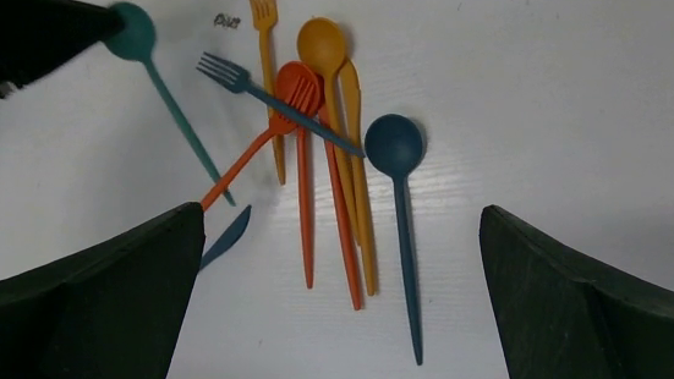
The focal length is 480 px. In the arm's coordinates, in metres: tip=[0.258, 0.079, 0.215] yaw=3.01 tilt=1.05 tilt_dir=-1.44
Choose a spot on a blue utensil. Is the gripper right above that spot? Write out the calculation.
Blue utensil: at (392, 142)
Going straight down, the gripper lands at: (469, 214)
Offset right in the picture ≈ -0.050 m
Offset up in the picture ≈ 0.051 m
Picture right, in the arm's axes = (cos(yaw), sin(yaw)) = (cos(3.01), sin(3.01)) = (-0.991, 0.131)
Picture up, in the arm's axes = (-sin(yaw), cos(yaw)) = (-0.131, -0.991)
Move = offset right × picture right + offset up × picture up = -0.050 × (-0.991, 0.131) + 0.051 × (-0.131, -0.991) = (0.043, -0.057) m
Goal = tip + move = (0.258, 0.079) + (0.043, -0.057) = (0.301, 0.022) m
Length of the move = √(0.043² + (-0.057)²) = 0.071 m
Lined up (within 0.02 m)? 0.071 ≥ 0.02, so no
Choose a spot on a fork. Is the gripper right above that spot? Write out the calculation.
Fork: at (226, 72)
Going straight down, the gripper lands at: (469, 214)
Offset right in the picture ≈ -0.203 m
Offset up in the picture ≈ 0.120 m
Picture right, in the arm's axes = (cos(yaw), sin(yaw)) = (cos(3.01), sin(3.01)) = (-0.991, 0.131)
Picture up, in the arm's axes = (-sin(yaw), cos(yaw)) = (-0.131, -0.991)
Move = offset right × picture right + offset up × picture up = -0.203 × (-0.991, 0.131) + 0.120 × (-0.131, -0.991) = (0.185, -0.146) m
Goal = tip + move = (0.258, 0.079) + (0.185, -0.146) = (0.443, -0.067) m
Length of the move = √(0.185² + (-0.146)²) = 0.236 m
Lined up (within 0.02 m)? 0.236 ≥ 0.02, so no
